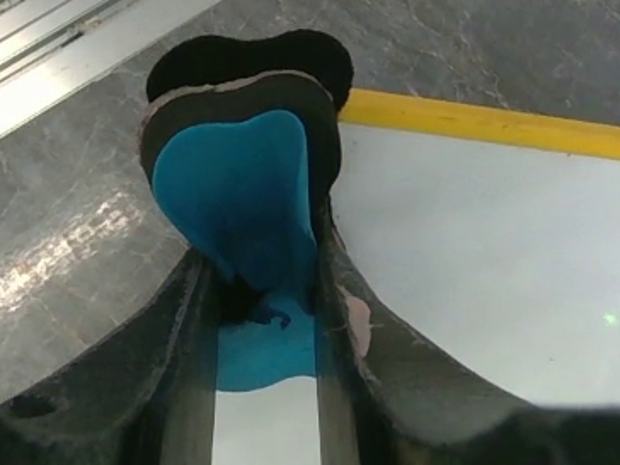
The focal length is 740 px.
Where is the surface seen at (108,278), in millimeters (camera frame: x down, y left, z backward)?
(20, 90, -327)

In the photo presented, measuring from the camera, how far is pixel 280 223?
0.130 metres

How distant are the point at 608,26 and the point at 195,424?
348 mm

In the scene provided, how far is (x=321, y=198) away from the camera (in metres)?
0.131

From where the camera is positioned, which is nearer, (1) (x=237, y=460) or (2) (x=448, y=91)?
(1) (x=237, y=460)

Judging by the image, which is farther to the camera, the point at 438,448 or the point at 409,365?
the point at 409,365

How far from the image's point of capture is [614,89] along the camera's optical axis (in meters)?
0.379

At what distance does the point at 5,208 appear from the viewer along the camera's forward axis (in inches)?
12.56

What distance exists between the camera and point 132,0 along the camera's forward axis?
1.146 ft

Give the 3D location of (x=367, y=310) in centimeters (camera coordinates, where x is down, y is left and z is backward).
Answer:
(1.1, -0.8, -10.9)

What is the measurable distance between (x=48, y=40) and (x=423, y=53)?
0.599ft

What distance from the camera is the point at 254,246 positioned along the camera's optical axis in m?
0.132

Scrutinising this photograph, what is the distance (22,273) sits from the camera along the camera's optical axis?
1.051ft

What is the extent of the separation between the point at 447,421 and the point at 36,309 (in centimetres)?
28.4

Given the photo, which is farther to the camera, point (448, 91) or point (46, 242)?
point (448, 91)

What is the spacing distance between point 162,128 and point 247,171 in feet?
0.053

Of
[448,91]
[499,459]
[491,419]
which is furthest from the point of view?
[448,91]

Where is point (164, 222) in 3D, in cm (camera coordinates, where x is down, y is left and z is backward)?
(-0.5, 6.7, -33.4)

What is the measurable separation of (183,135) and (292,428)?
0.248 m

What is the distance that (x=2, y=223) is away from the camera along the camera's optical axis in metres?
0.319

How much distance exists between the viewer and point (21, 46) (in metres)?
0.344

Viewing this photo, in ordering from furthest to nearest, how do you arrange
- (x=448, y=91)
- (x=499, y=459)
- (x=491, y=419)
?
(x=448, y=91)
(x=491, y=419)
(x=499, y=459)
